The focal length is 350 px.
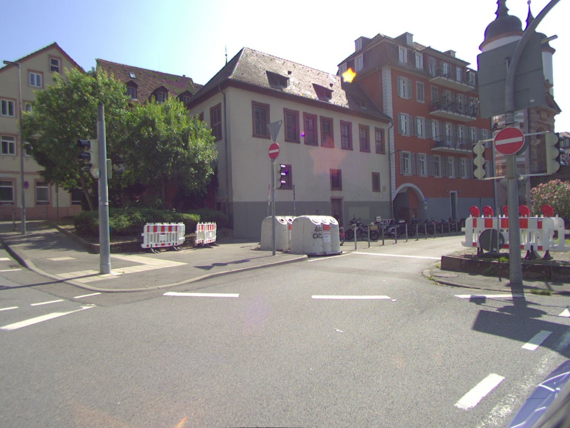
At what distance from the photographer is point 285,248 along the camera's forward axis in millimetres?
15346

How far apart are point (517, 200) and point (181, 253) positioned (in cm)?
4781

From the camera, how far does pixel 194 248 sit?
49.2 ft

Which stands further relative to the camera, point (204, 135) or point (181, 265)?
point (204, 135)

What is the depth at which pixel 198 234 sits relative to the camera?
1548 centimetres

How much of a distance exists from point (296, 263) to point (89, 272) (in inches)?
230

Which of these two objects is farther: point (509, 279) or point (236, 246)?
point (236, 246)

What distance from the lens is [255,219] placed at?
23104 millimetres

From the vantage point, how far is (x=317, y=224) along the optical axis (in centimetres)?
1374

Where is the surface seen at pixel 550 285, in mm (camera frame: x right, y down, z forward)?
(5547, 1441, 7727)

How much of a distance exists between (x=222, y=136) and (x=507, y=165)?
41005 millimetres

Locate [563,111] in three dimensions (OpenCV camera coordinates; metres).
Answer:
(39.08, -13.89, 51.87)

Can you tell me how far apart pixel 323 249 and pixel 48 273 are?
9.13 meters

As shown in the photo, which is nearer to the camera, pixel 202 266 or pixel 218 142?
pixel 202 266

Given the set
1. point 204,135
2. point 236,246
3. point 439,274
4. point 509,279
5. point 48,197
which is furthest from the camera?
point 48,197

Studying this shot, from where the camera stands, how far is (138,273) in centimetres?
854

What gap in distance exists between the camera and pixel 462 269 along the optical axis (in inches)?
388

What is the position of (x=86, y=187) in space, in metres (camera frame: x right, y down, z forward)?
(-12.01, -1.52, 20.76)

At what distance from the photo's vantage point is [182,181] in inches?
698

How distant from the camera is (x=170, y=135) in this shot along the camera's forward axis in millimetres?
16916

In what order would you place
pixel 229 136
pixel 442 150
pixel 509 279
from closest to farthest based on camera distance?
pixel 509 279, pixel 229 136, pixel 442 150

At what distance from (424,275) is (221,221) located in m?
13.7

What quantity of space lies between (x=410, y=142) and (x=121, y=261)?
3161 centimetres
